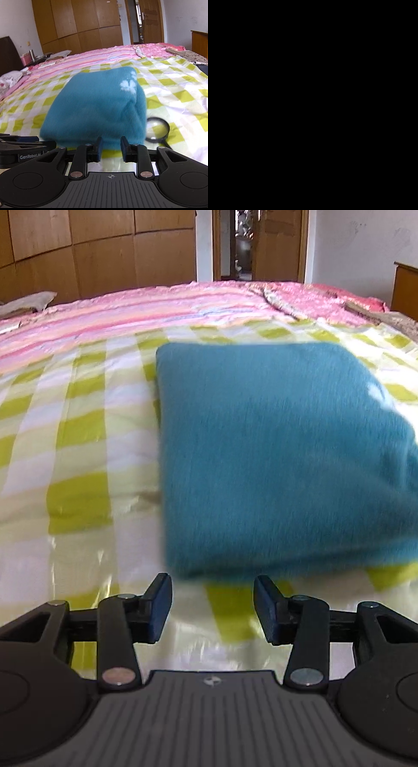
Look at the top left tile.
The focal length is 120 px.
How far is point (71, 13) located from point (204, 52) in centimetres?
231.9

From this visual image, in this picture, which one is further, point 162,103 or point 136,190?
point 162,103

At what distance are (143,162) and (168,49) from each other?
3.246ft

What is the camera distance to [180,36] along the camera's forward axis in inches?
75.89

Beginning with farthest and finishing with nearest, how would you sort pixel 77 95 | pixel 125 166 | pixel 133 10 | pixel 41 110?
pixel 133 10 > pixel 41 110 > pixel 77 95 > pixel 125 166

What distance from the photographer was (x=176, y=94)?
0.307m

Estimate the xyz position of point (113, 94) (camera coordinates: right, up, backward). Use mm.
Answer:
(19, 19, -250)

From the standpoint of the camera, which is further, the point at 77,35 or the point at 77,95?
the point at 77,35

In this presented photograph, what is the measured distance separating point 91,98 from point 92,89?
1.20 inches

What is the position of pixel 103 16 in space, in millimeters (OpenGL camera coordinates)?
(-36, 1698, -1863)

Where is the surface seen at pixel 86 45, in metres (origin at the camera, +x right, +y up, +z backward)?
(-0.376, 1.187, -2.190)

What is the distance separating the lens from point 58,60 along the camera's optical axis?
128.7 cm

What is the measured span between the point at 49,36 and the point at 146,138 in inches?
104.51

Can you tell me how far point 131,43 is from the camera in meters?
2.651

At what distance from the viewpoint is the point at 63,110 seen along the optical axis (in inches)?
9.83

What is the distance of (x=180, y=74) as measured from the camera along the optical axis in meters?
0.427

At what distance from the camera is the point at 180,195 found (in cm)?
3.2

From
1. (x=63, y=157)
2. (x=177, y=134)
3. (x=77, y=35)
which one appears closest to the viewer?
(x=63, y=157)

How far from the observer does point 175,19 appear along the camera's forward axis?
73.03 inches

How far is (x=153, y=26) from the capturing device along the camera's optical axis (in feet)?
7.244

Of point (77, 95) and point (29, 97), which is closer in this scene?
point (77, 95)

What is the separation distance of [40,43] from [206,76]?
278.6cm

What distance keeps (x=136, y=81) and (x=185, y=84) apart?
0.690 ft
